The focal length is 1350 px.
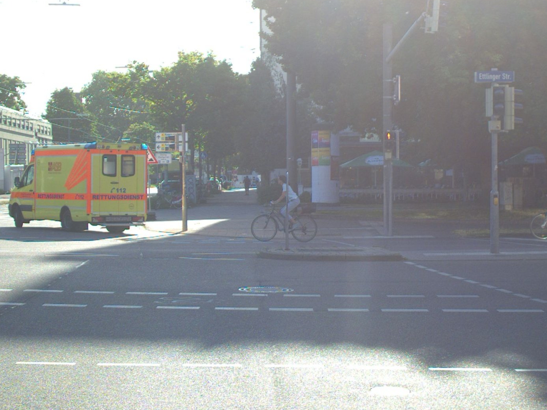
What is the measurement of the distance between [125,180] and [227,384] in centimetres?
3104

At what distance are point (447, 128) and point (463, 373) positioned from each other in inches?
1423

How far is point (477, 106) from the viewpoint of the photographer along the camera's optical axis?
147 feet

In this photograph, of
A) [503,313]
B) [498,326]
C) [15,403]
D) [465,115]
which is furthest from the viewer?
[465,115]

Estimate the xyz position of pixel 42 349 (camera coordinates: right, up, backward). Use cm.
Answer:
(-213, -132, -1248)

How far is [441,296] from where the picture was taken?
1833 cm

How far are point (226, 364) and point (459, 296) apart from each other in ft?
23.7

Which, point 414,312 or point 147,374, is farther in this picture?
point 414,312

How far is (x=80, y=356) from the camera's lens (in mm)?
11982

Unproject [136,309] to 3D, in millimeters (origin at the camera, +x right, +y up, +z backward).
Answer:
(-1647, -1244, -16234)

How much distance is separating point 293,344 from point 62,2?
44.7 meters

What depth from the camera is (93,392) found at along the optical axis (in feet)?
32.6

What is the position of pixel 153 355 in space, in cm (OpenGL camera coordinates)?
(-108, -134, -1214)

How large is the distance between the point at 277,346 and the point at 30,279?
25.8 feet

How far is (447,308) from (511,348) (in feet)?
11.9

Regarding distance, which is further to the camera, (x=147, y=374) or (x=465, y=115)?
(x=465, y=115)

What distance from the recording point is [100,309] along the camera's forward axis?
16.2 m

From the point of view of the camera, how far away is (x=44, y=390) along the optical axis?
33.1 feet

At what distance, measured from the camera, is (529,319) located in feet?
51.2

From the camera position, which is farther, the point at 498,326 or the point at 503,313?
the point at 503,313

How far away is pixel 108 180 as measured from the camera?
4089 cm

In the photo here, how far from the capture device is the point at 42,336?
1345cm

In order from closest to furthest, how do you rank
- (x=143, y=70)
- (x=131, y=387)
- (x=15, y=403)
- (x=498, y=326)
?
1. (x=15, y=403)
2. (x=131, y=387)
3. (x=498, y=326)
4. (x=143, y=70)
